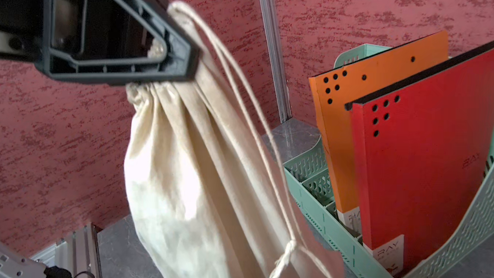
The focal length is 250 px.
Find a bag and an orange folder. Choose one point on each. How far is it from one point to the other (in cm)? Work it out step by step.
Bag: at (212, 204), depth: about 12.7 cm
Orange folder: at (346, 83), depth: about 36.7 cm
Offset in the image plane: about 19.7 cm
Depth offset = 36.7 - 12.7 = 24.0 cm
Straight-line distance = sqrt(offset in the image plane^2 + depth offset^2) = sqrt(19.7^2 + 24.0^2) = 31.0 cm
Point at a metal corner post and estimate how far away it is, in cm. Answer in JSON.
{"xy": [285, 114], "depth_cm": 96.7}
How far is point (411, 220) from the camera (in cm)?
37.4
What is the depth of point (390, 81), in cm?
38.4
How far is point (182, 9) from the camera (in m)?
0.118
